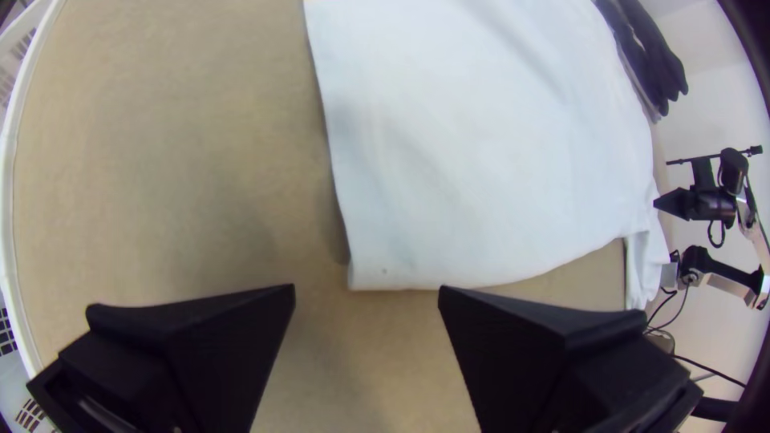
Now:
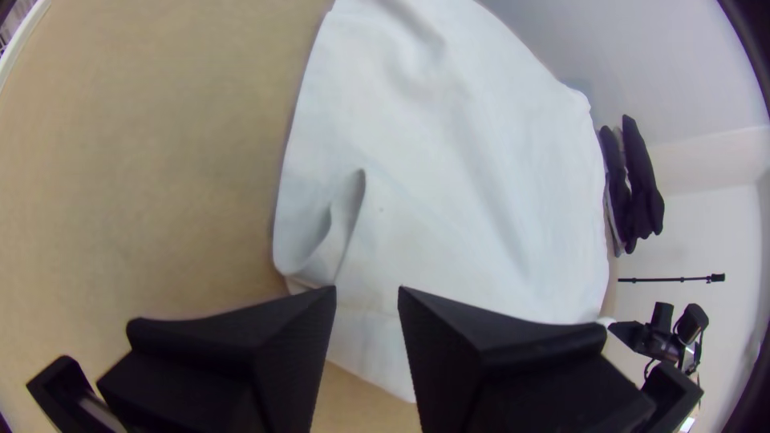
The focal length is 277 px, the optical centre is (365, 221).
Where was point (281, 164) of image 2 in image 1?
[301, 8]
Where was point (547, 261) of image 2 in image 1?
[579, 94]
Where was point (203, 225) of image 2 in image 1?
[244, 54]
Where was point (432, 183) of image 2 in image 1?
[434, 11]
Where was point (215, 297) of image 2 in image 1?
[261, 102]
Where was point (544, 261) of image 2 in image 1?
[575, 92]
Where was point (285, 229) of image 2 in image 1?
[315, 43]
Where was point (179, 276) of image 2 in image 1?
[225, 94]
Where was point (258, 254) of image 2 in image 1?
[296, 63]
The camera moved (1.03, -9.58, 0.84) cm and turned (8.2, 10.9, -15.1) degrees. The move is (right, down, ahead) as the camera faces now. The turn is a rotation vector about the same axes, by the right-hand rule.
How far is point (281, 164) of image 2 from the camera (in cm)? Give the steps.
Same point in image 1: (301, 8)
Lens distortion: too large to triangulate
Depth ≈ 13.7 cm
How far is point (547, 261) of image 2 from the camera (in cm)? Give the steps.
Same point in image 1: (579, 94)
Lens distortion: too large to triangulate
Depth ≈ 27.5 cm
